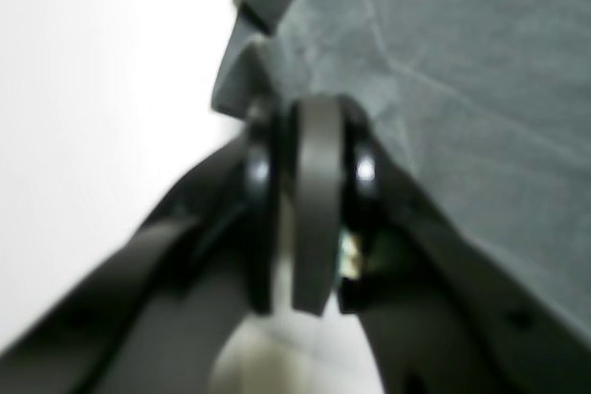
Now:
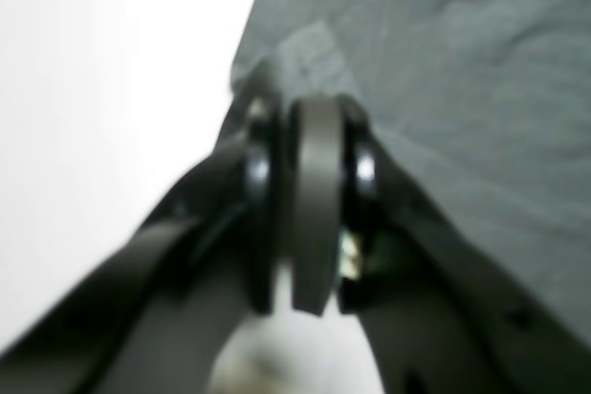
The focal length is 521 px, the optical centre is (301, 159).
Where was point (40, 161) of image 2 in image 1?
[18, 97]
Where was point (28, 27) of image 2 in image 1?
out of view
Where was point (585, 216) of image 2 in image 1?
out of view
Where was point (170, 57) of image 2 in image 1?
out of view
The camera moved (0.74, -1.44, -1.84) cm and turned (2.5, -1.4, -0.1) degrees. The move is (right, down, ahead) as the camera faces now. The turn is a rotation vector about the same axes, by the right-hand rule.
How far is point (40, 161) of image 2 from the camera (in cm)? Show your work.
Match in image 1: (18, 97)
Lens distortion: small
Corrected for the turn = (18, 97) rotated by (-2.5, 1.4, 0.1) degrees = (36, 120)
Disparity in y = 120 - 161 = -41 px
Pixels from centre = 120 - 159 = -39 px
Depth = (focal length · move down - pixels from centre · move ahead) / disparity = (521 · (-1.44) - (-39) · (-1.84)) / (-41) = (-750.24 - 71.76) / (-41) = -822 / (-41) = 20.0 cm
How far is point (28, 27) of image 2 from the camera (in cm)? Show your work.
Match in image 1: out of view, so can't triangulate
Depth ≈ 21.0 cm
